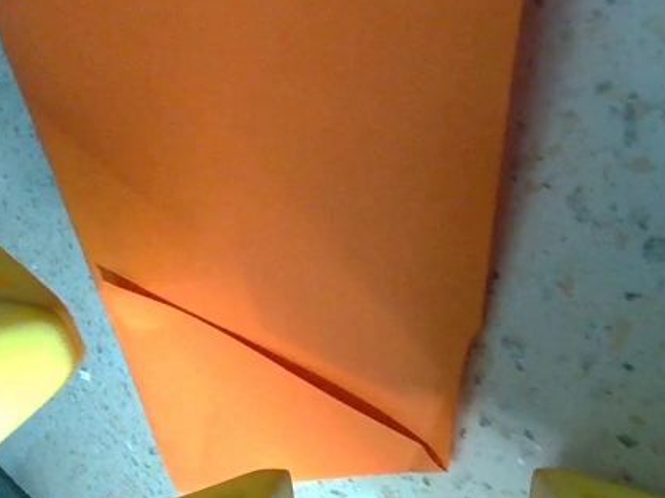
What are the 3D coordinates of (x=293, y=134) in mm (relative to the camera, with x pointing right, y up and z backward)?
(-6, 19, -104)

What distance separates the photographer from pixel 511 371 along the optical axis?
0.297ft

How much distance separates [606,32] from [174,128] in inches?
3.46

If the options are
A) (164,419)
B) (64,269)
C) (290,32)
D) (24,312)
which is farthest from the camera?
(64,269)

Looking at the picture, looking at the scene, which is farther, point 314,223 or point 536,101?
point 314,223

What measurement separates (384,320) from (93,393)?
180 mm

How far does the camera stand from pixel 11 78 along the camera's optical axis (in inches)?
8.32

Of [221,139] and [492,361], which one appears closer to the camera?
[492,361]

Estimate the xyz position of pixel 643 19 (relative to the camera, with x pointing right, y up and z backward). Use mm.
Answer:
(33, 25, -64)

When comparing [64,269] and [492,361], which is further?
[64,269]

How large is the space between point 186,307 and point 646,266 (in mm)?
106

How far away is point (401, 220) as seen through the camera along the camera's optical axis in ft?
0.30

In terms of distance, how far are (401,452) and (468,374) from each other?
0.02m

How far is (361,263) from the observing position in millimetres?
102

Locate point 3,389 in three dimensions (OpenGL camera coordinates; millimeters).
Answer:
(-58, -25, -116)

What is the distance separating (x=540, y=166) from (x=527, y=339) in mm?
25

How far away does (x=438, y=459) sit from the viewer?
107mm

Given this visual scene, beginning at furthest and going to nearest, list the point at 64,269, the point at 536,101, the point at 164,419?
the point at 64,269
the point at 164,419
the point at 536,101

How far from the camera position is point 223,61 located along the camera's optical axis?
11.1 centimetres

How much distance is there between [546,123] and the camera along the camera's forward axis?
76mm

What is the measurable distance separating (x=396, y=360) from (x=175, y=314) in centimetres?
6.8

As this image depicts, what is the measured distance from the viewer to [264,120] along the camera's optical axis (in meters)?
0.11

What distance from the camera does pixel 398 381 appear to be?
106mm
